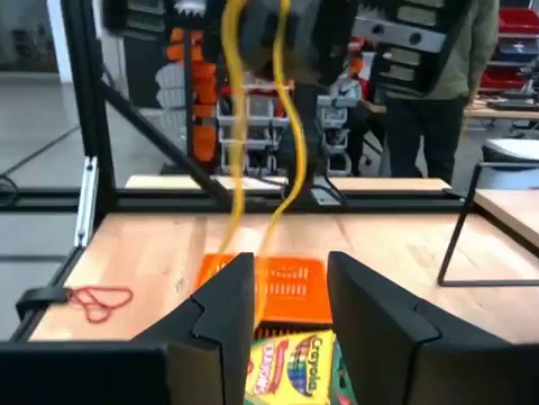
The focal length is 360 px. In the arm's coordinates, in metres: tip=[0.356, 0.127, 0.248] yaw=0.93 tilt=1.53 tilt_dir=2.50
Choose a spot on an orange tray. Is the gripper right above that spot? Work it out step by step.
Orange tray: pixel (299, 303)
Going straight down, the gripper lands: below the image
Offset right in the image: about 0.037 m
Offset up in the image: about 0.247 m
Image right, in the arm's axes = (cos(yaw), sin(yaw)) = (cos(0.93), sin(0.93)) = (0.598, 0.802)
Image up, in the arm's axes = (-sin(yaw), cos(yaw)) = (-0.802, 0.598)
Move = offset right * image right + offset up * image up = 0.037 * (0.598, 0.802) + 0.247 * (-0.802, 0.598) = (-0.176, 0.177) m
Goal = tip + move = (0.356, 0.127) + (-0.176, 0.177) = (0.180, 0.304) m
Distance to move = sqrt((-0.176)^2 + 0.177^2) = 0.250 m
Lined up (within 0.02 m)? 0.250 >= 0.02, so no
